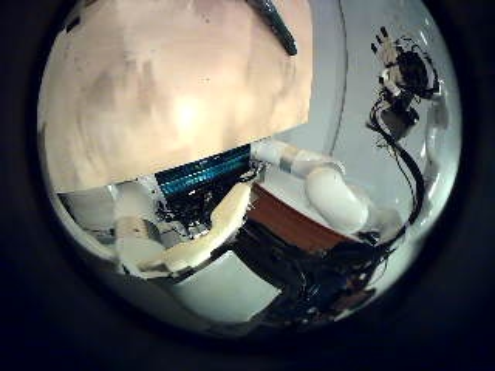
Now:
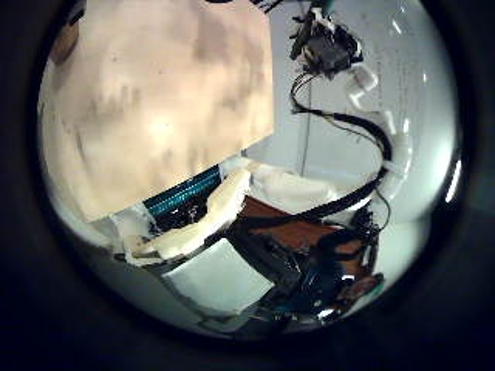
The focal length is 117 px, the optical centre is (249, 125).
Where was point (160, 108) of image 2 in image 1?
[199, 59]
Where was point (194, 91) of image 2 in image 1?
[240, 51]
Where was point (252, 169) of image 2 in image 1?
[292, 154]
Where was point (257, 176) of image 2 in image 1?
[295, 164]
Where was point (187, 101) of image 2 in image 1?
[232, 59]
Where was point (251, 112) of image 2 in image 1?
[291, 93]
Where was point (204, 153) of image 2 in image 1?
[240, 127]
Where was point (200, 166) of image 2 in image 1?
[233, 141]
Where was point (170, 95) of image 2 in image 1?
[215, 46]
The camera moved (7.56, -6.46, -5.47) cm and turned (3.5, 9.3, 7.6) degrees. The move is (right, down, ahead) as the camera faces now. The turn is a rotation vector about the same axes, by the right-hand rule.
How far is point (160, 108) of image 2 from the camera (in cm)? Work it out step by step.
In image 1: (199, 59)
Lens distortion: too large to triangulate
Estimated depth: about 24.9 cm
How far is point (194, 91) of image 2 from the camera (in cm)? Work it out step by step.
In image 1: (240, 51)
Lens distortion: too large to triangulate
Estimated depth: about 32.4 cm
